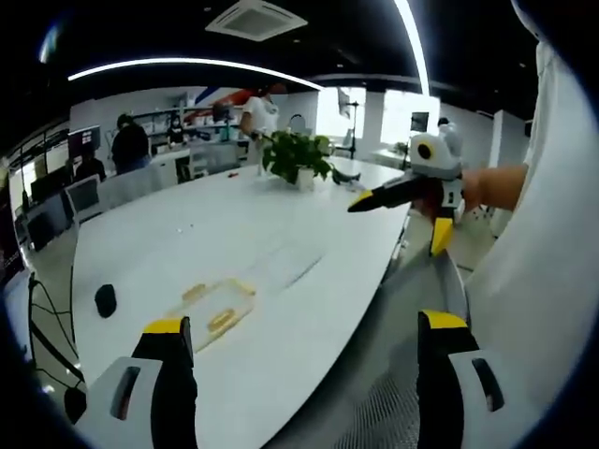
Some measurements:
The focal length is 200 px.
Tell me the distance from the viewpoint to the spot at pixel 226,65. Reply in plain English.

The spot at pixel 226,65 lies at roughly 312.0 cm from the camera.

Tell me the distance from the viewpoint to the spot at pixel 388,244. Reply in plain English.

The spot at pixel 388,244 lies at roughly 57.8 cm from the camera.

Tell me the distance from the viewpoint to the spot at pixel 452,210. Reply in plain English.

The spot at pixel 452,210 lies at roughly 20.0 cm from the camera.

Tell me the distance from the viewpoint to the spot at pixel 270,112. Reply in plain English.

The spot at pixel 270,112 lies at roughly 162.1 cm from the camera.

Tell me the distance from the viewpoint to the spot at pixel 231,249. Reply in plain English.

The spot at pixel 231,249 lies at roughly 51.6 cm from the camera.

Tell me the distance from the viewpoint to the spot at pixel 213,166. Reply in plain English.

The spot at pixel 213,166 lies at roughly 268.2 cm from the camera.

